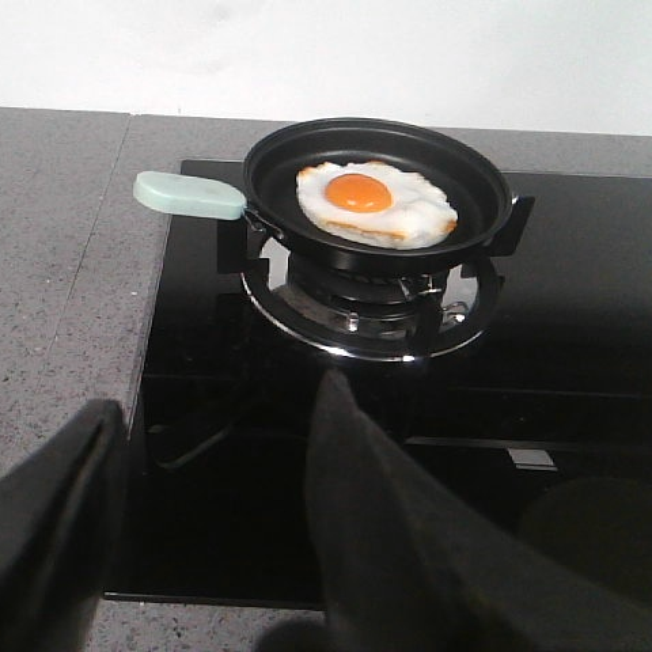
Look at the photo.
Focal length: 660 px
With the pale green handle as reference, answer right or left: where is the pan near (461, 170) in the image?
Answer:
right
To get to the pale green handle, must the egg move right or left in the picture?
Answer:
left
